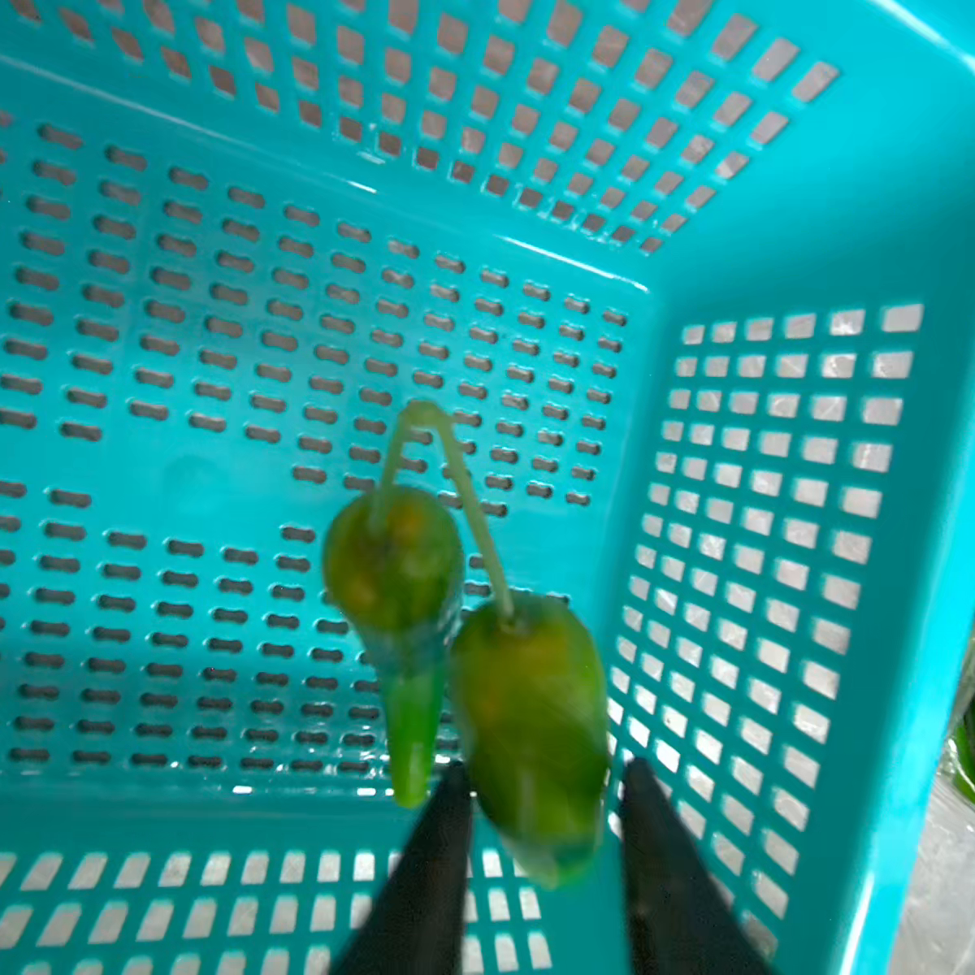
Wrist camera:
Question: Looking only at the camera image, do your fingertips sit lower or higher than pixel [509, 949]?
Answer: higher

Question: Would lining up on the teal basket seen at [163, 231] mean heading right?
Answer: no

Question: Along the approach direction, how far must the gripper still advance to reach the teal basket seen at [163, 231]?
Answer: approximately 107mm

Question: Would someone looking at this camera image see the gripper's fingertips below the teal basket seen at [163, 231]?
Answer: yes

